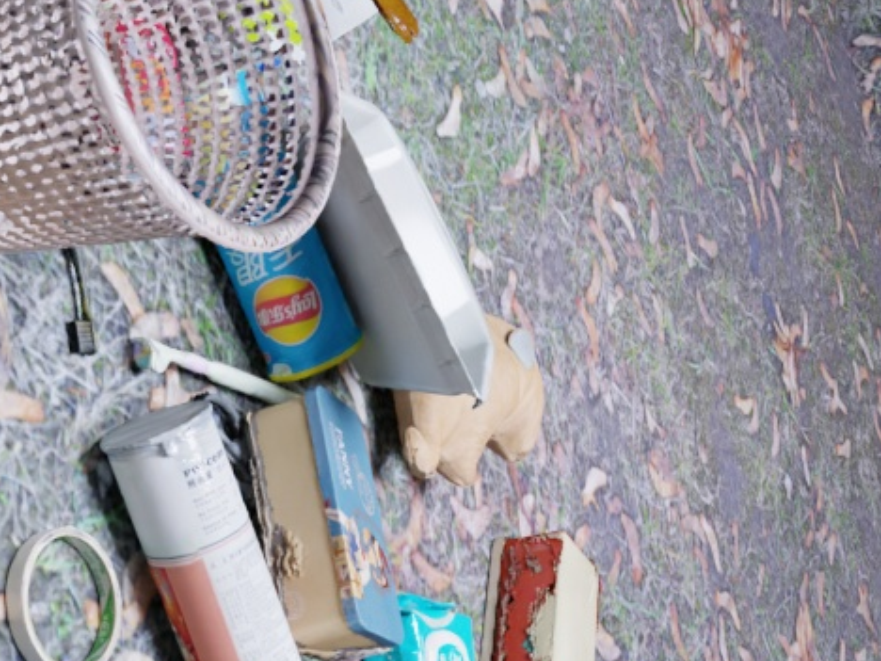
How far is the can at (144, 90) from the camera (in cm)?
107.0
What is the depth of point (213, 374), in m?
1.137
